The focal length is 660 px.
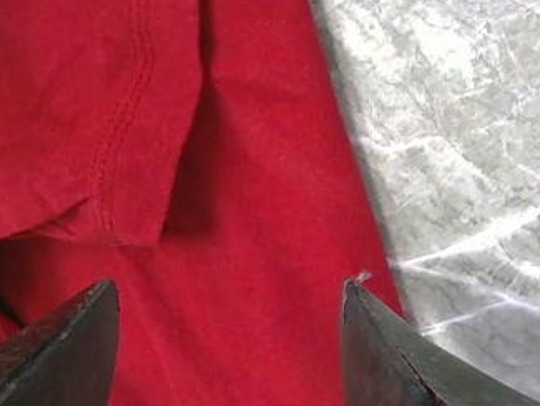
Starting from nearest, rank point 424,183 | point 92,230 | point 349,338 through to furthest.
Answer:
point 349,338, point 424,183, point 92,230

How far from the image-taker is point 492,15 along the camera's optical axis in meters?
0.172

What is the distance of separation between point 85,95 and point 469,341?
0.477 feet

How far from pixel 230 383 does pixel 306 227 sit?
0.066m

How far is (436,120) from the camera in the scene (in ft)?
0.602

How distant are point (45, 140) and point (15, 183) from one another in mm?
19

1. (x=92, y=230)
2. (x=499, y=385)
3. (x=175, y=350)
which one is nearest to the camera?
(x=499, y=385)

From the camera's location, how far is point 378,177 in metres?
0.194

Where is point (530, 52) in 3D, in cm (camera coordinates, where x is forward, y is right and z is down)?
(17.0, 6.7, -3.8)

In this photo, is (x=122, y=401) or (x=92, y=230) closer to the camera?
(x=92, y=230)

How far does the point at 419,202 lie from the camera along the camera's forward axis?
19.0cm

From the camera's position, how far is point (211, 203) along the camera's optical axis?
212 mm

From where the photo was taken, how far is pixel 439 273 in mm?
191

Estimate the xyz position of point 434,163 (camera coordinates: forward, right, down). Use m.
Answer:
(0.186, 0.046, -0.011)

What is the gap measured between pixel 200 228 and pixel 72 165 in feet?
0.150

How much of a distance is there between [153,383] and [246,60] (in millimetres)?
124

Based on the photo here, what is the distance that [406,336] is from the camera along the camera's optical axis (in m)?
0.109

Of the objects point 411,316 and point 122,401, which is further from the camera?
point 122,401

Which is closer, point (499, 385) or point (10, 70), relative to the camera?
point (499, 385)

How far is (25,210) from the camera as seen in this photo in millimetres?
211

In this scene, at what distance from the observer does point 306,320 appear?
0.681 ft

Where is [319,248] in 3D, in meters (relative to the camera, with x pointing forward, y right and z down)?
(0.200, 0.015, 0.014)
